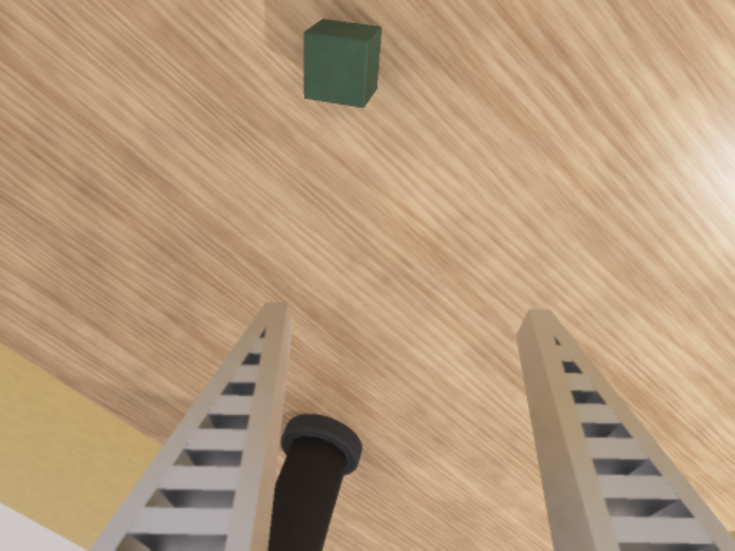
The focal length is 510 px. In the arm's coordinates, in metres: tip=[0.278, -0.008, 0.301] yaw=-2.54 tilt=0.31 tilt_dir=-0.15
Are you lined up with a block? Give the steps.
Block: pixel (340, 62)
Where the gripper would land: (480, 37)
Error right in the picture ≈ -0.072 m
Error up in the picture ≈ -0.011 m
Picture right, in the arm's axes = (cos(yaw), sin(yaw)) = (cos(-2.54), sin(-2.54)) = (-0.824, -0.566)
Picture up, in the arm's axes = (-sin(yaw), cos(yaw)) = (0.566, -0.824)
Move = error right * picture right + error up * picture up = -0.072 * (-0.824, -0.566) + (-0.011) * (0.566, -0.824) = (0.053, 0.050) m
Goal = tip + move = (0.278, -0.008) + (0.053, 0.050) = (0.331, 0.042) m
Distance to move = sqrt(0.053^2 + 0.050^2) = 0.073 m
Lined up (within 0.02 m)? 0.073 >= 0.02, so no
